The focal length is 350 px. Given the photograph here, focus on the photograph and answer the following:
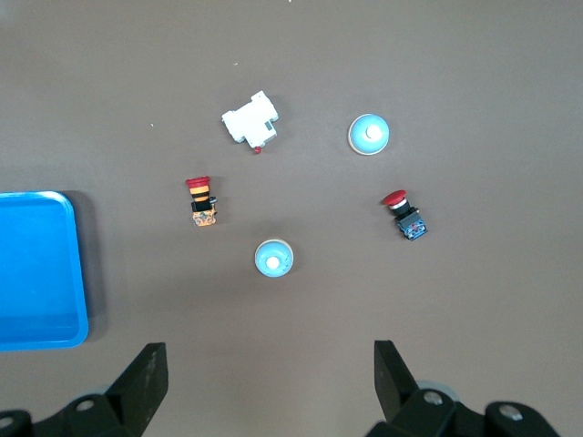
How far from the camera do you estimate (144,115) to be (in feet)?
1.86

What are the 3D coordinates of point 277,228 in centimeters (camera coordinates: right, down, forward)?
(-2.7, 1.5, 58.9)

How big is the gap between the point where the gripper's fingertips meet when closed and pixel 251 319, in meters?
0.46

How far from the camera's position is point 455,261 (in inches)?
23.32

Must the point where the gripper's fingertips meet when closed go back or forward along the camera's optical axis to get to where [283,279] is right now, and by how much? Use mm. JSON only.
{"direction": "forward", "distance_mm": 435}

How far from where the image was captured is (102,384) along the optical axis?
62.4 cm

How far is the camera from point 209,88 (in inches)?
22.10

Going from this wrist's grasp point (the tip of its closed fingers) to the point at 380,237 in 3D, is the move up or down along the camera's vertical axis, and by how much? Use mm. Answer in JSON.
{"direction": "up", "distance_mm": 31}

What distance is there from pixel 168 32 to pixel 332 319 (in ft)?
1.77

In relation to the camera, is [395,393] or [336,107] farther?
[336,107]

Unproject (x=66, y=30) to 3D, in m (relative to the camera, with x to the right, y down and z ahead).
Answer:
(-0.358, -0.299, 0.551)

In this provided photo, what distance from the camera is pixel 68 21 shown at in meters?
0.55

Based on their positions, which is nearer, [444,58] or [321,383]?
[444,58]

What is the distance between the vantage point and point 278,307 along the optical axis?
1.984ft

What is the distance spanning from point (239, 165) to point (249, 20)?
0.23 m

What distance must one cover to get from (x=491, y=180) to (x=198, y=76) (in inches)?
19.88

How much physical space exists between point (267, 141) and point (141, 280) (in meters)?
0.32

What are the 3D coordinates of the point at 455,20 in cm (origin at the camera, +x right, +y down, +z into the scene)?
(25.4, -31.2, 54.5)

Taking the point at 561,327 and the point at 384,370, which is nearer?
the point at 384,370

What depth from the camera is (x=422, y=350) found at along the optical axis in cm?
61.2

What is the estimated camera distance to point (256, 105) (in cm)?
53.1

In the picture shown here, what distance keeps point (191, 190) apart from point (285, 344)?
0.31 m

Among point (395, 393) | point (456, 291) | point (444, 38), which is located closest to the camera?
point (395, 393)

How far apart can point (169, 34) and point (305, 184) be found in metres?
0.32

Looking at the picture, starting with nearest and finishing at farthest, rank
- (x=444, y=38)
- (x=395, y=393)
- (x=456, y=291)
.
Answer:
(x=395, y=393) < (x=444, y=38) < (x=456, y=291)

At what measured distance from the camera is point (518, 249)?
0.59 metres

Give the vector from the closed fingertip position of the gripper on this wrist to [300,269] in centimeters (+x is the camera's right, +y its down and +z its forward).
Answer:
(2.2, 2.3, 43.3)
